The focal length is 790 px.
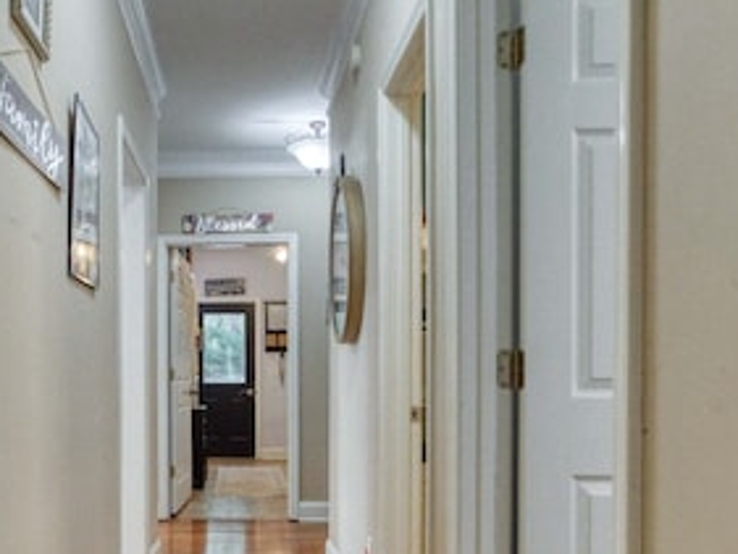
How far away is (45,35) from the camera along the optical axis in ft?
6.22

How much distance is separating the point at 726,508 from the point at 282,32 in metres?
3.28

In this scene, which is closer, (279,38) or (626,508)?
(626,508)

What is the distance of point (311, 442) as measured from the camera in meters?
5.77

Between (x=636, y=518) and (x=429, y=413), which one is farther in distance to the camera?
(x=429, y=413)

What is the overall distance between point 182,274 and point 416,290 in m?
3.32

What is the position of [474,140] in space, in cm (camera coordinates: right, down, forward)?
(22, -30, 194)

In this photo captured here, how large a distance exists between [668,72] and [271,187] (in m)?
5.03

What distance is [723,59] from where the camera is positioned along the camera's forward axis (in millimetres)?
978

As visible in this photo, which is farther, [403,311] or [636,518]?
[403,311]

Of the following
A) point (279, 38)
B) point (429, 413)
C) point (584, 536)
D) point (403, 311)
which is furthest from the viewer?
point (279, 38)

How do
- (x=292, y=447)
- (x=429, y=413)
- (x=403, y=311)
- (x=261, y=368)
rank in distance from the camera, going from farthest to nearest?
(x=261, y=368)
(x=292, y=447)
(x=403, y=311)
(x=429, y=413)

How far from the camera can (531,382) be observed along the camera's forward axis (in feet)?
6.03

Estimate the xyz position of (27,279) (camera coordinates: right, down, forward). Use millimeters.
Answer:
(-770, 2, 1703)

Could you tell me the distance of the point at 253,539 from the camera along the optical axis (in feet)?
16.0

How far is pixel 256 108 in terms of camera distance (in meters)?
4.80

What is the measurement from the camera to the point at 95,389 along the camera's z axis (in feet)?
8.14

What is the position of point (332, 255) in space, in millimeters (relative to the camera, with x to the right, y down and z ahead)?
(-208, -96, 4189)

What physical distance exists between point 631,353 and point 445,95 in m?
1.11

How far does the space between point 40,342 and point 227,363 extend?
8.68 metres

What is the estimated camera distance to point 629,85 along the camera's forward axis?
113cm

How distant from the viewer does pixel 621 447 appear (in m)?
1.10

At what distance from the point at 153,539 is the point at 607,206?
2.98 metres
